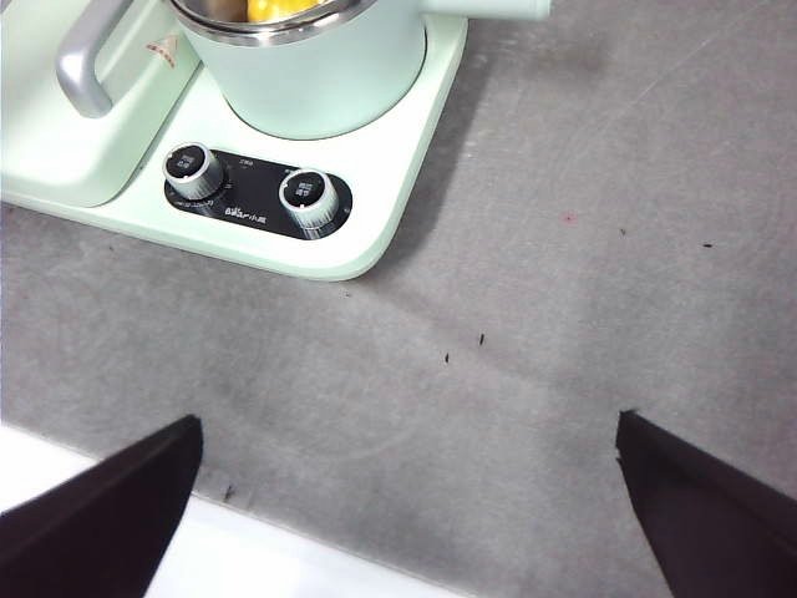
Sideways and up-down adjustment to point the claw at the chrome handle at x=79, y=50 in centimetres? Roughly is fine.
Left 21 cm and up 9 cm
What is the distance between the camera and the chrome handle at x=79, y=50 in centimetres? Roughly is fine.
Roughly 35 cm
